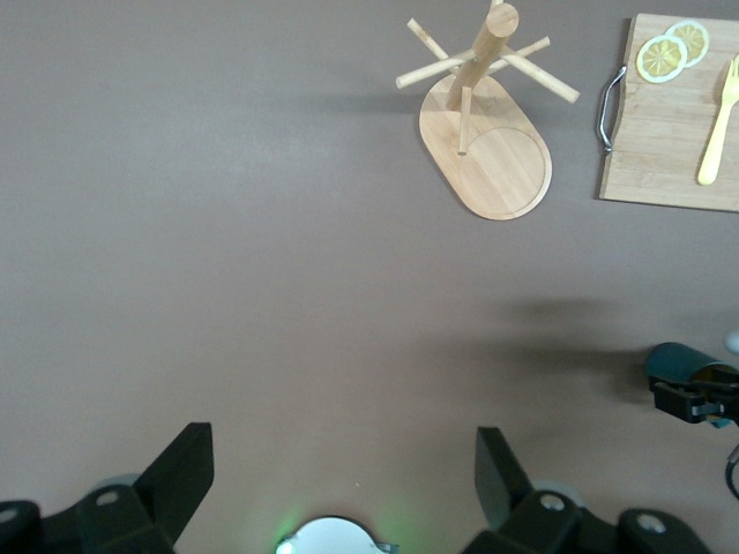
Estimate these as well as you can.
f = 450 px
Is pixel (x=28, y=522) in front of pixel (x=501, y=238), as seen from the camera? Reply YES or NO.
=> YES
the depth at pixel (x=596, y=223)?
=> 64.2 cm
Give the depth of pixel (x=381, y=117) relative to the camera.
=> 63.0 cm
